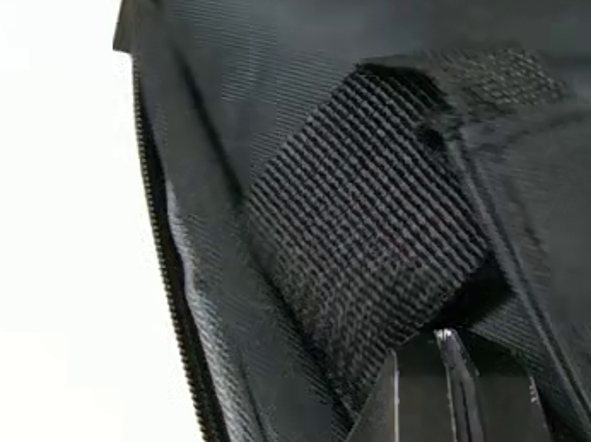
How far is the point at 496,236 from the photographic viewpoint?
85 millimetres

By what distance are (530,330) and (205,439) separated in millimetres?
56

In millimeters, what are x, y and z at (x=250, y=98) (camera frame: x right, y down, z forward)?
(-8, -23, 135)

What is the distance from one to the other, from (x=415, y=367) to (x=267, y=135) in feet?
0.20

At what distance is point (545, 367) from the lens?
7.6 centimetres

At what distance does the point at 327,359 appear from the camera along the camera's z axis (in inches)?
3.85

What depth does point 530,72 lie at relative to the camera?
103 mm

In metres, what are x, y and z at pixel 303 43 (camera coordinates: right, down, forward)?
(0.002, -0.034, 0.133)

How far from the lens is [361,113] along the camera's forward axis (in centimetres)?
10.3

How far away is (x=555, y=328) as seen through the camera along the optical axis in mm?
78

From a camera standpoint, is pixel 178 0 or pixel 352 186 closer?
pixel 352 186

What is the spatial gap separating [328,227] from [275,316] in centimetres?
1.6

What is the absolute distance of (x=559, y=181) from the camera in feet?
0.30

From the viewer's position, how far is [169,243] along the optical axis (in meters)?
0.13

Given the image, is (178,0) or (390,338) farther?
(178,0)

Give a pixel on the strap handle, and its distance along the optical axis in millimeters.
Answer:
(354, 219), 102 millimeters
